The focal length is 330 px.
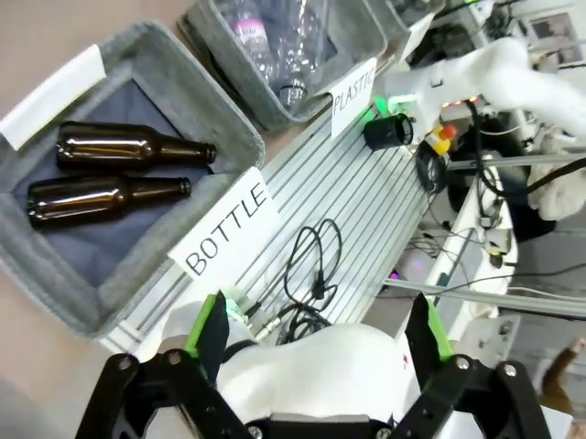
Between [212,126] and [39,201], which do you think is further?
[212,126]

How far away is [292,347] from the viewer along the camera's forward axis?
34.2 centimetres

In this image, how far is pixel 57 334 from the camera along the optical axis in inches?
12.63

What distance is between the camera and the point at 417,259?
897mm

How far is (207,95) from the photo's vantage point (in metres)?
0.35

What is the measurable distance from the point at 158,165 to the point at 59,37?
23.0 cm

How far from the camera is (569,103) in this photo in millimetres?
466

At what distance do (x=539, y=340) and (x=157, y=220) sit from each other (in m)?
2.40

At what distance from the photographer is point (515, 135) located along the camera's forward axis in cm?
159.1

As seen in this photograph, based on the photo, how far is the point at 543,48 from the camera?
5.375 ft

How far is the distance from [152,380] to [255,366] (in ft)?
0.94

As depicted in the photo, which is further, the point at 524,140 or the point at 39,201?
the point at 524,140

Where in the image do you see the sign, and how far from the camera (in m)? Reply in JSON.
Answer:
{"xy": [231, 222], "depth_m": 0.346}

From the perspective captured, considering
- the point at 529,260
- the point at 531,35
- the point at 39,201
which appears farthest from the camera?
the point at 529,260

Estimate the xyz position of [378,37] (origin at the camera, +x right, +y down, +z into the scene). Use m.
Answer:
(0.149, -0.328, 0.507)

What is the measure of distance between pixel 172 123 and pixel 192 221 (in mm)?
132

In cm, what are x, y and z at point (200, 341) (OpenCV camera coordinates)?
(-3.3, 4.1, 11.0)

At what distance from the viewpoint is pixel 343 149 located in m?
0.78
